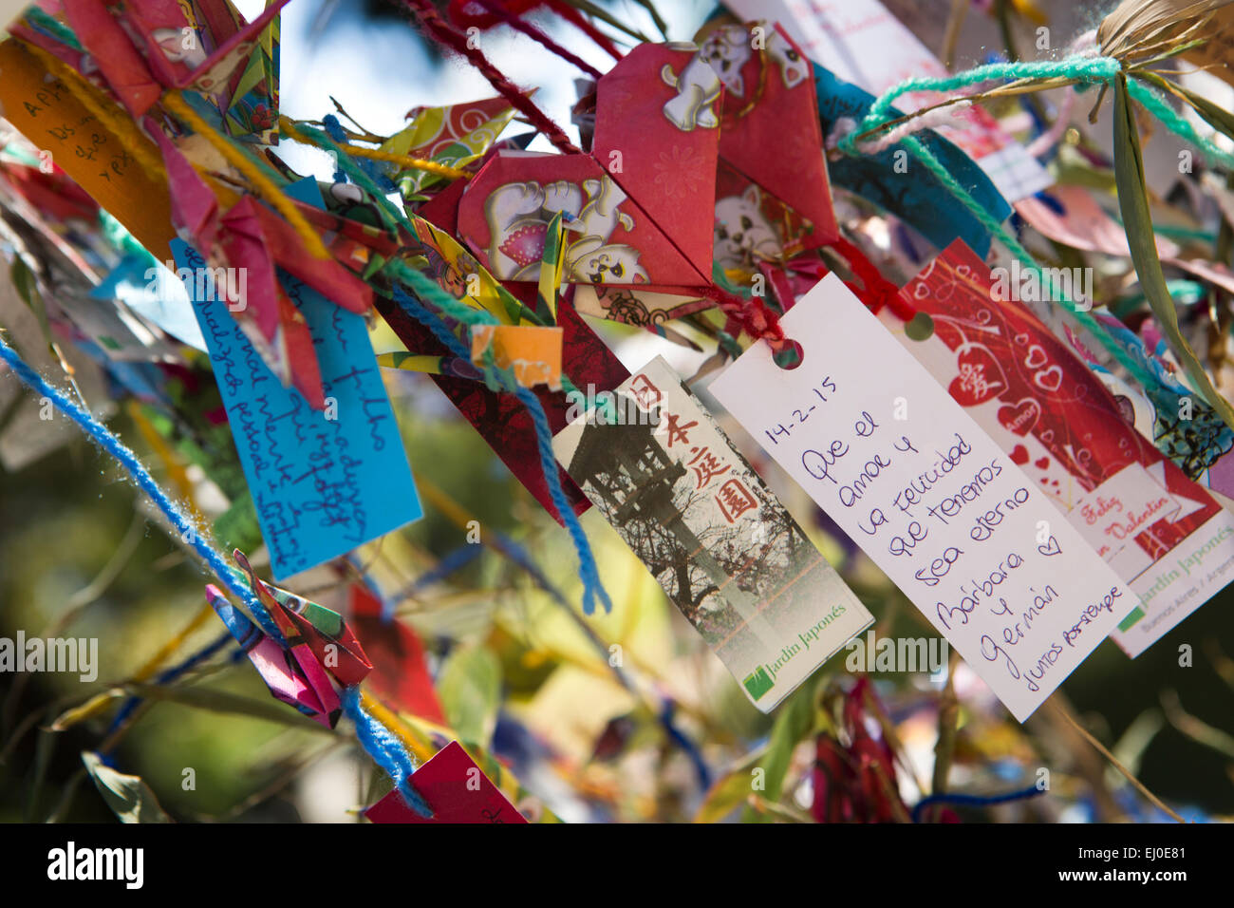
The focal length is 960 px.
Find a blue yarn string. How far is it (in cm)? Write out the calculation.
Location: (543, 450)
Endpoints: (395, 287), (609, 611)
Apparent span = √((609 - 395)² + (611 - 287)²) = 388 px
True span ≈ 7.4 cm
Distance = focal length × true span / apparent span = 960 × 7.4 / 388 = 18.3 cm
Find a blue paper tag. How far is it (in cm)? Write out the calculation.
Location: (300, 440)
Endpoints: (179, 239), (359, 543)
Apparent span = √((359 - 179)² + (543 - 239)²) = 353 px
True span ≈ 6.4 cm
Distance = focal length × true span / apparent span = 960 × 6.4 / 353 = 17.4 cm
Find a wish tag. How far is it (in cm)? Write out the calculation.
Location: (929, 497)
Endpoints: (781, 319), (1081, 660)
Apparent span = √((1081 - 781)² + (660 - 319)²) = 454 px
True span ≈ 9.8 cm
Distance = focal length × true span / apparent span = 960 × 9.8 / 454 = 20.7 cm
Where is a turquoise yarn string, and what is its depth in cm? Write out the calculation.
Location: (975, 209)
Endpoints: (908, 79), (1152, 376)
Apparent span = √((1152 - 908)² + (376 - 79)²) = 384 px
True span ≈ 8.1 cm
Distance = focal length × true span / apparent span = 960 × 8.1 / 384 = 20.2 cm
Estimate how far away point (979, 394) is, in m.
0.216
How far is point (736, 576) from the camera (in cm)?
20.1
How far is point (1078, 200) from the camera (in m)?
0.253
